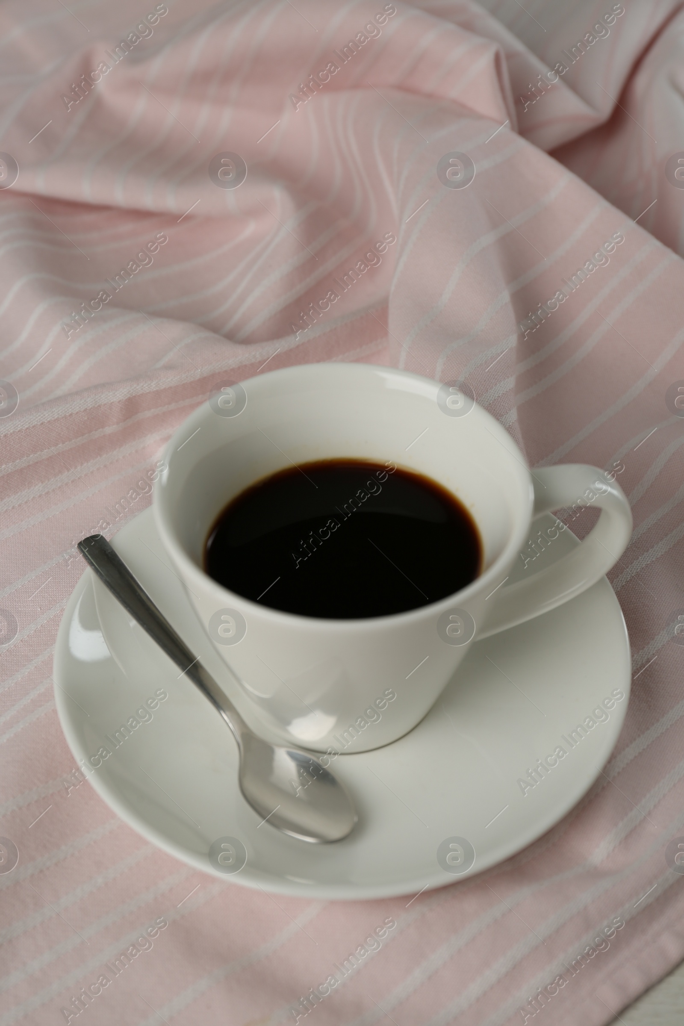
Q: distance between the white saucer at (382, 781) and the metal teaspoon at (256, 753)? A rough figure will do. 32mm
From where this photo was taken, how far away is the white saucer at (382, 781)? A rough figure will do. 318mm
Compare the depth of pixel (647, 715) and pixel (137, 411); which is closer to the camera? pixel (647, 715)
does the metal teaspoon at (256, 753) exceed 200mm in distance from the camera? yes
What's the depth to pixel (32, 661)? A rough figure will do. 361mm
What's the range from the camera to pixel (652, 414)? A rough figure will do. 424mm
